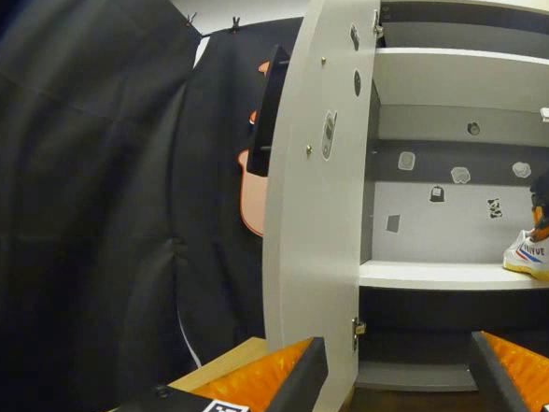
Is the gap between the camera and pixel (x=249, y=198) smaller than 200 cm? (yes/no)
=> yes
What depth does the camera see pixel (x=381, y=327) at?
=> about 62.5 cm
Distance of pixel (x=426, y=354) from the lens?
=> about 44.0 cm
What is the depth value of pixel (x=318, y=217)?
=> about 26.1 cm
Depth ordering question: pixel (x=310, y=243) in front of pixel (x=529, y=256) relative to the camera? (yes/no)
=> yes
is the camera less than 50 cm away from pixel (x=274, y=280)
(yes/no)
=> yes
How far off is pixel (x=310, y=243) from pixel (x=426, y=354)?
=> about 41.3 cm
